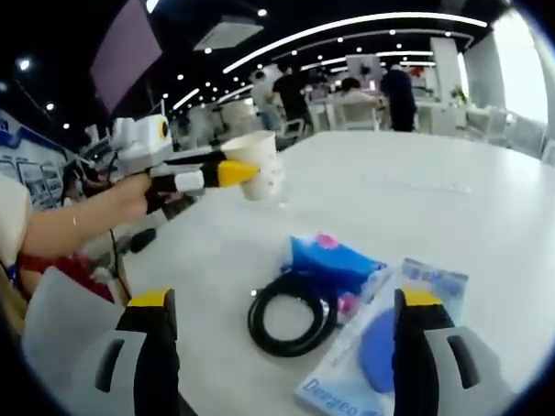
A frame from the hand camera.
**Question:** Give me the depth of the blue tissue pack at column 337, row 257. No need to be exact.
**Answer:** Looks like 10 inches.

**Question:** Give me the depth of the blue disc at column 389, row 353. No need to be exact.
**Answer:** Looks like 5 inches.

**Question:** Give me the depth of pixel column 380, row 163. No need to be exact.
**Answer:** Looks like 21 inches.

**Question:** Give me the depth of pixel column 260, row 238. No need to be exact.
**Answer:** Looks like 14 inches.

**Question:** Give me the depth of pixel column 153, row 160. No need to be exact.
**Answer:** Looks like 8 inches.

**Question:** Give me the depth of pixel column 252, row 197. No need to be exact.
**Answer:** Looks like 10 inches.

